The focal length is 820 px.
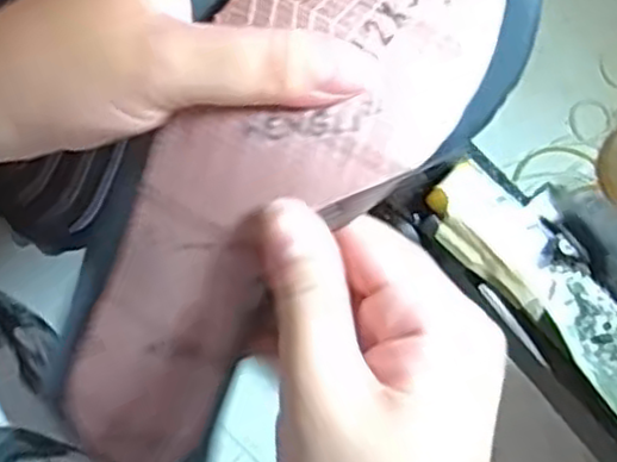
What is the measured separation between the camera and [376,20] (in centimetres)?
24.2

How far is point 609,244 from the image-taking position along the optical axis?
0.295m

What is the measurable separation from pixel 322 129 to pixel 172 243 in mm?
64

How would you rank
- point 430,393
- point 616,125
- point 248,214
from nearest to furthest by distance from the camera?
point 430,393 < point 248,214 < point 616,125

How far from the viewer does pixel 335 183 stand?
0.246 meters

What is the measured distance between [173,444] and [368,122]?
0.452 feet

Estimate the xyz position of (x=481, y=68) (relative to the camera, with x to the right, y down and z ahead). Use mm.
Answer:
(51, -48, 246)

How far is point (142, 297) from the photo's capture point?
27.8 centimetres

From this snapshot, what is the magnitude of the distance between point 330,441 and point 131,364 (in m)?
0.097

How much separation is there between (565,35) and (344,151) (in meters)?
0.326

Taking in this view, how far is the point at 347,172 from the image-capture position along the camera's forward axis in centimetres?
24.5

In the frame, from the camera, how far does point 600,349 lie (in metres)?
0.303

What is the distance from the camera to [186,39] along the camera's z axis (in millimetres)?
230

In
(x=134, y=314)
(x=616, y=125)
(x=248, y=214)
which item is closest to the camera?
(x=248, y=214)

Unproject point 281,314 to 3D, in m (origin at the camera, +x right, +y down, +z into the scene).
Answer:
(-0.008, 0.024, 0.241)

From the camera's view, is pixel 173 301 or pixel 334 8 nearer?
pixel 334 8

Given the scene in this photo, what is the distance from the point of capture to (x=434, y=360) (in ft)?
0.751

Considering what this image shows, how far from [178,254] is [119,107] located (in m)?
0.056

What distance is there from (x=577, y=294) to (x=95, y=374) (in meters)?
0.174

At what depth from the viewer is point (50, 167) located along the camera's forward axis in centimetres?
43.7

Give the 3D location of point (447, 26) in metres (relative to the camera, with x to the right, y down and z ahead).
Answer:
(0.041, -0.061, 0.244)

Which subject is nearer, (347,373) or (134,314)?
(347,373)

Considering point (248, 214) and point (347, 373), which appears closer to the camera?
point (347, 373)
